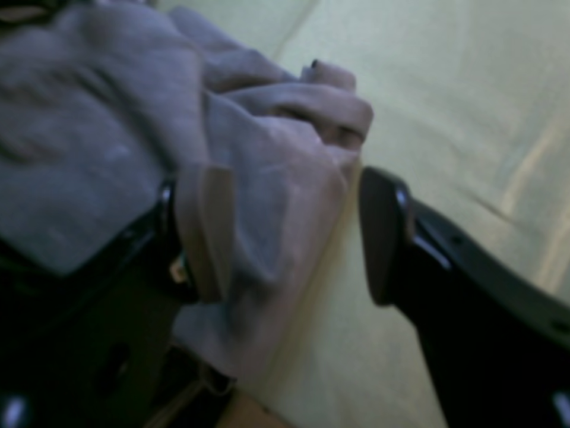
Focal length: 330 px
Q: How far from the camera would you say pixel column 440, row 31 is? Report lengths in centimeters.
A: ~23.8 centimeters
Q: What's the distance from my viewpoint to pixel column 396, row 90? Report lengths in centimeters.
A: ~22.9 centimeters
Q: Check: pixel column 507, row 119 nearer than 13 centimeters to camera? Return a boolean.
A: false
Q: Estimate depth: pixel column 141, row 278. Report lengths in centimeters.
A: ~7.6 centimeters
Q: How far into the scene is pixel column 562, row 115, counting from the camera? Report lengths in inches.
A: ~8.7 inches
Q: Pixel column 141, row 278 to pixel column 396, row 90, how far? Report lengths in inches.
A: ~8.5 inches
